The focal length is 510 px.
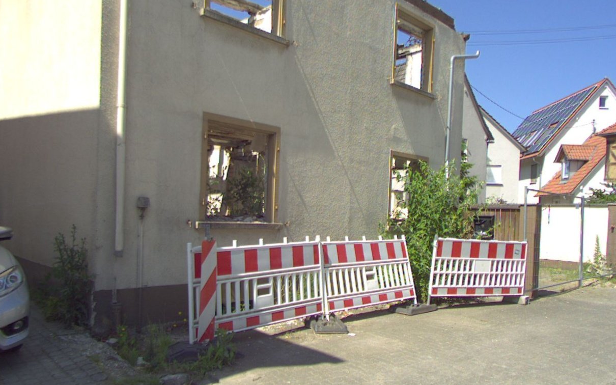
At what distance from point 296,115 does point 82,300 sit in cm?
387

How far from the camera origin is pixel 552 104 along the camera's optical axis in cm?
4908

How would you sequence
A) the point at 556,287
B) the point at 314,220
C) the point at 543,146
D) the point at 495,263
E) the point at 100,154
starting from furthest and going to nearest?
the point at 543,146 > the point at 556,287 > the point at 495,263 > the point at 314,220 > the point at 100,154

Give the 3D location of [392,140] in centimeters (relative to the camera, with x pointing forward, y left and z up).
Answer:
(936, -152, 89)

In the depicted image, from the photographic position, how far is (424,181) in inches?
379

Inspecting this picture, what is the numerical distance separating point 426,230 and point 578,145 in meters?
34.4

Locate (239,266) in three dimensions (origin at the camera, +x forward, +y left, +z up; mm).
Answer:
(5515, 760, -781)

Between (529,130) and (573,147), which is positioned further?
(529,130)

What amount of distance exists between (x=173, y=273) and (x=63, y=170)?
6.12 ft

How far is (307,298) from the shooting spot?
745 cm

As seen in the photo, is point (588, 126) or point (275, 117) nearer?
point (275, 117)

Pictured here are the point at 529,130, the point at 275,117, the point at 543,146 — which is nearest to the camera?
the point at 275,117

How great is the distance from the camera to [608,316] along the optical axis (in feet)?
26.7

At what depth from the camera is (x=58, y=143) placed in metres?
6.31

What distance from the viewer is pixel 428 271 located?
28.1ft

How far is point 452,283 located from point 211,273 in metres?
5.04

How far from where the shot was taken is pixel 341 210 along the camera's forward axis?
27.2ft

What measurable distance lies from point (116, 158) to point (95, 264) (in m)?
1.13

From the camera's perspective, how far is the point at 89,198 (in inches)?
217

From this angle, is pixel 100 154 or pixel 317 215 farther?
pixel 317 215

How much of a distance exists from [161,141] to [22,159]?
10.2ft

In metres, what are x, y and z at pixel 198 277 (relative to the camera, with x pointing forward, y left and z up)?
(5.06, 1.12, -0.83)

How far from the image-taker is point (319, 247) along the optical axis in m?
6.59
